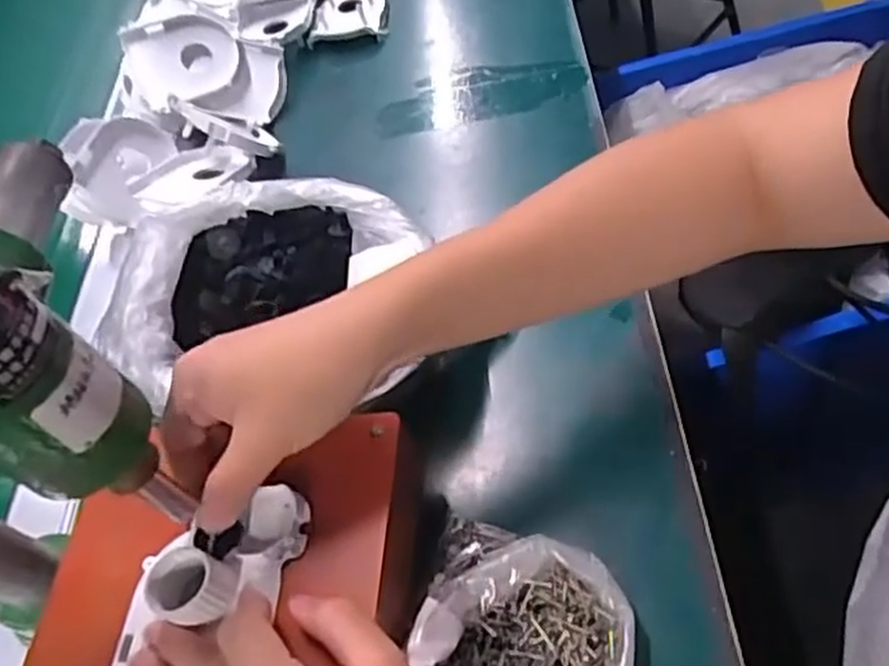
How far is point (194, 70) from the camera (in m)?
0.621
